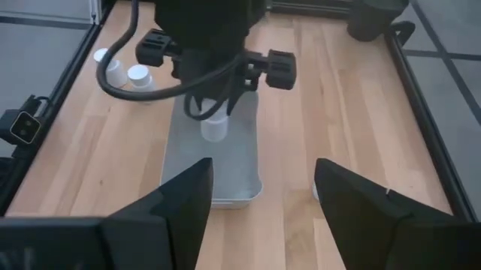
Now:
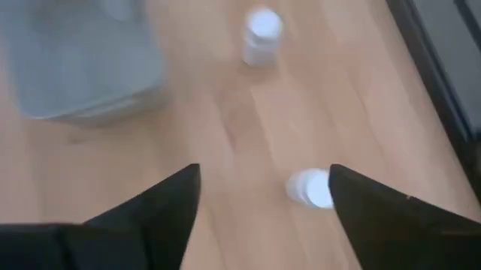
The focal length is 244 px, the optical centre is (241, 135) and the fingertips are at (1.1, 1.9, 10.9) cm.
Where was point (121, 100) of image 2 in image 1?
[224, 201]
